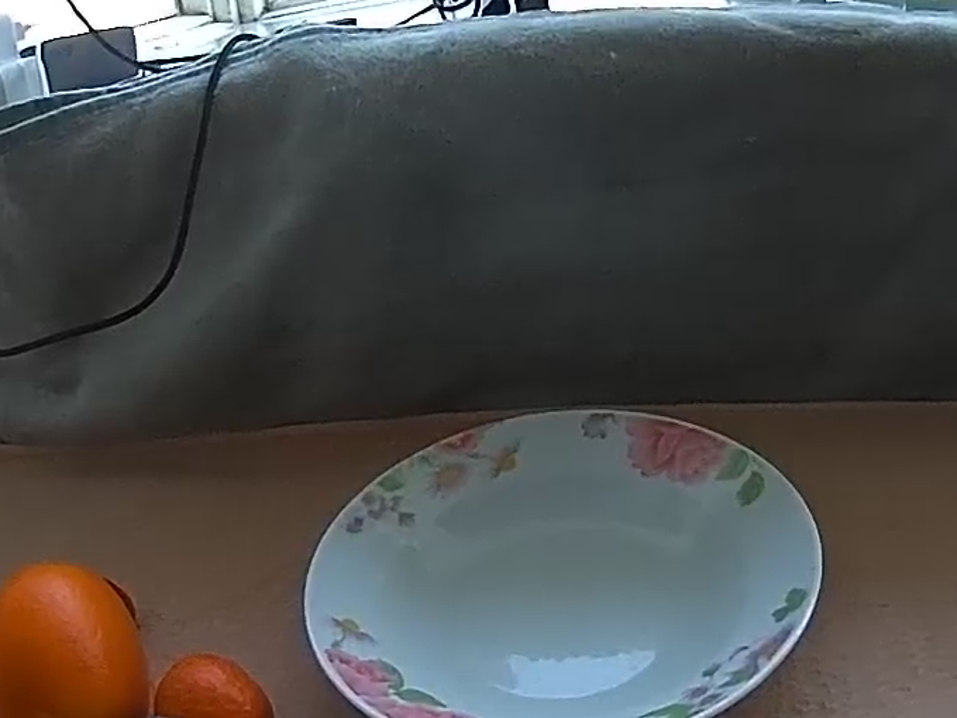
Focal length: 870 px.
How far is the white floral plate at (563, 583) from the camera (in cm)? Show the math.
Actual span ~ 17.8 cm
Edges: (303, 604), (824, 567)
Span in the image = sqrt((824 - 303)**2 + (604 - 567)**2) = 522 px
Distance = focal length * actual span / span in the image = 870 * 17.8 / 522 = 29.7 cm
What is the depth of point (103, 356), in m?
0.398
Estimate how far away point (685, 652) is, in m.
0.281
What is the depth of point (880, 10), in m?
0.313
